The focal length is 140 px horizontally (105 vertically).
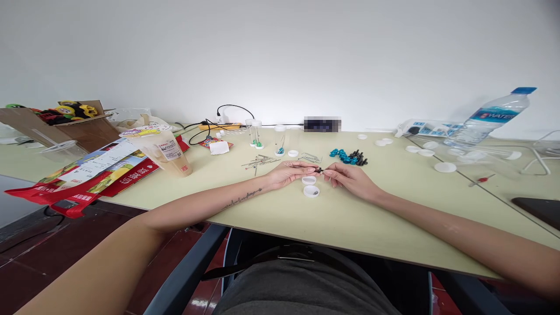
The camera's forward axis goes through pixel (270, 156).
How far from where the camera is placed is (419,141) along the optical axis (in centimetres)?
53.8

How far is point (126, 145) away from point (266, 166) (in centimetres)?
43.3

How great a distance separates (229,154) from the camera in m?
0.488

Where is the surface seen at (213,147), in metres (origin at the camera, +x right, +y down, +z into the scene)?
(-0.220, -0.044, 0.530)

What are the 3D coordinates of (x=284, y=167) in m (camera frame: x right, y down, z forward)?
(0.034, 0.037, 0.322)

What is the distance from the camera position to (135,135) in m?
0.268

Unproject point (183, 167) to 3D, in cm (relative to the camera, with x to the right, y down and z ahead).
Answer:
(-23.2, 4.1, 37.1)

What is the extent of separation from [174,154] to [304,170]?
313mm

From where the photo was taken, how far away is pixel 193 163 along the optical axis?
0.452 meters

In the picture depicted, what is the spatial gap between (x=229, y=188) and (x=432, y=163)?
56.9 centimetres

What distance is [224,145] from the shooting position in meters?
0.538

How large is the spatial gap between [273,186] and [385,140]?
1.668 ft

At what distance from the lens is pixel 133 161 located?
1.237 feet

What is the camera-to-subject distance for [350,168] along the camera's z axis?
290 millimetres

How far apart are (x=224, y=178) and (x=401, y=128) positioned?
2.412 ft

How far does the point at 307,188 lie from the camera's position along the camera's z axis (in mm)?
317

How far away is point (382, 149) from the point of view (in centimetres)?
48.2

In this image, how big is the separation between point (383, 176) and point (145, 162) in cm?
68.6
